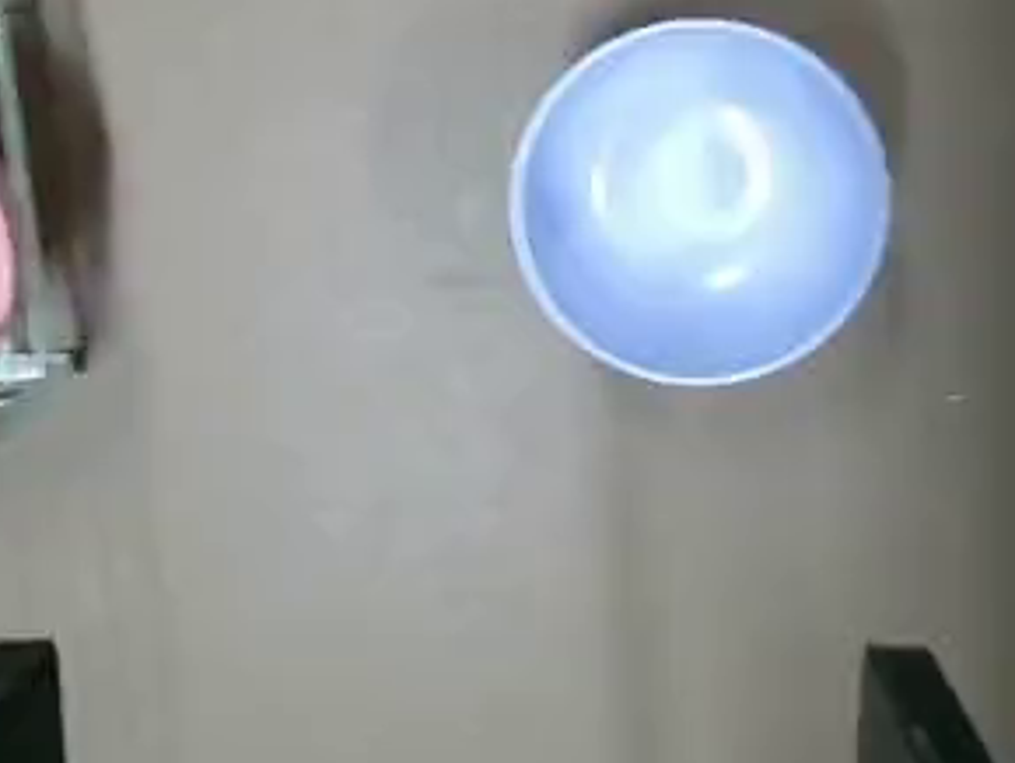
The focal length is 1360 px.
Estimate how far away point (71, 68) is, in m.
0.563
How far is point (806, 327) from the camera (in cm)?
50.1
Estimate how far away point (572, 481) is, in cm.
57.7
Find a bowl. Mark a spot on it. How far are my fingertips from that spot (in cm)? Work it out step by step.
Where the fingertips would meet: at (469, 670), depth ≈ 15.6 cm
Bowl: at (701, 194), depth ≈ 53.3 cm
Forward = object depth - fingertip depth = 53.3 - 15.6 = 37.7 cm
Right of the fingertips ≈ 7.1 cm
Down from the fingertips ≈ -6.4 cm
Distance = sqrt(forward^2 + right^2 + down^2) = sqrt(37.7^2 + 7.1^2 + (-6.4)^2) = 38.9 cm
